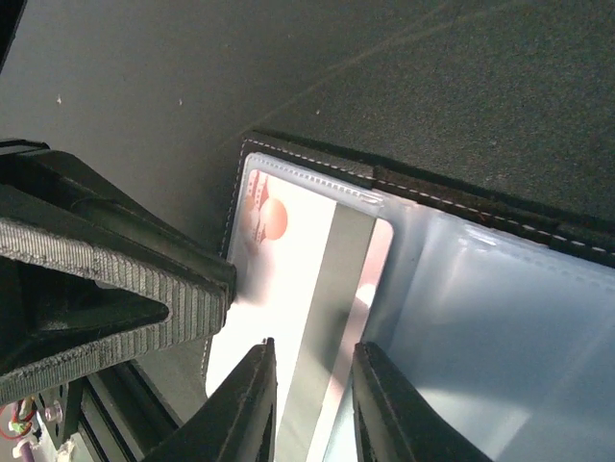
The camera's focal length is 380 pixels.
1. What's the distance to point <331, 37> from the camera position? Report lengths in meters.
0.11 m.
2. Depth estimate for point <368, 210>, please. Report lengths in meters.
0.10 m.
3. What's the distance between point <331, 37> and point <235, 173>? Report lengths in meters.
0.06 m.
